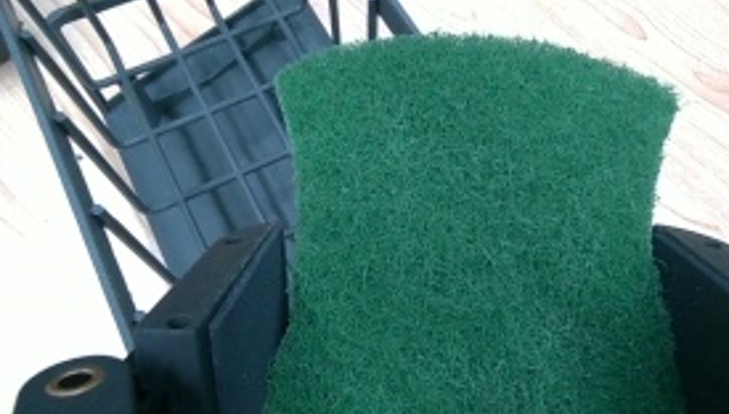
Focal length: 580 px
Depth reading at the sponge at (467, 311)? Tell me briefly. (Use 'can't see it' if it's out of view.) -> Somewhere near 0.079 m.
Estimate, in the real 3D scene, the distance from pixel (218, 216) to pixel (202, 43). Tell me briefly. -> 0.065 m or so.
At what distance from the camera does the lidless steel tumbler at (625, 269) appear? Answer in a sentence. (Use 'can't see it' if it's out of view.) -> can't see it
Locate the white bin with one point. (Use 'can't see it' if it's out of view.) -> can't see it
